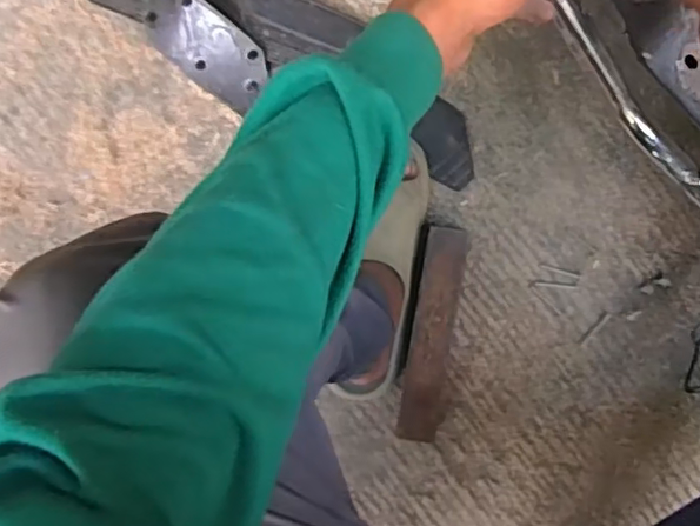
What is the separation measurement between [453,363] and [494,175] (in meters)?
0.230

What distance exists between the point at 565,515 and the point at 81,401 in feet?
2.267

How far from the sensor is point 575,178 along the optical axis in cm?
79.2

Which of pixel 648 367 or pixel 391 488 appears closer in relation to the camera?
pixel 648 367

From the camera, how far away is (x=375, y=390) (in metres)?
0.813

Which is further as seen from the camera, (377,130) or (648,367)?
(648,367)

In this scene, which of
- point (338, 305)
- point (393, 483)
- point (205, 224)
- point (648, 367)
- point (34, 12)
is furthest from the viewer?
point (34, 12)

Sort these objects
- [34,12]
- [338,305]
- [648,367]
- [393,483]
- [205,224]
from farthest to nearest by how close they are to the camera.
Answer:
[34,12] → [393,483] → [648,367] → [338,305] → [205,224]

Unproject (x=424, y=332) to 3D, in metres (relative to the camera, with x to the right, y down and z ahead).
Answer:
(0.086, 0.079, 0.781)

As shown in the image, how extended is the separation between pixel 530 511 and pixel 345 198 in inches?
25.20

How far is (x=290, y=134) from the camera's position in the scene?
0.304 meters

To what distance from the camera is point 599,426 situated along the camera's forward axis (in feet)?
2.596

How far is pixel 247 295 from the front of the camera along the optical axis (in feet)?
0.893

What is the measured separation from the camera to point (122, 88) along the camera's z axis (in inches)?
35.62

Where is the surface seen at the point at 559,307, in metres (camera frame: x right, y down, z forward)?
(0.249, 0.053, 0.794)

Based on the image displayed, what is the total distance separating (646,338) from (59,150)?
738 millimetres

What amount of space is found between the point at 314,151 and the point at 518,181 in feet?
1.821

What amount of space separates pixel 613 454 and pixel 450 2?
0.642 m

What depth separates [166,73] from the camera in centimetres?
89.3

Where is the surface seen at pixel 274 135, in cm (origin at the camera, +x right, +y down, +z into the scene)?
(-3.0, -5.4, 30.7)

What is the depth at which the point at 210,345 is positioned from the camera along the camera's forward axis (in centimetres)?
26.3

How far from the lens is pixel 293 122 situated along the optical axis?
0.307 metres

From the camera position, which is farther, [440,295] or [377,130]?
[440,295]
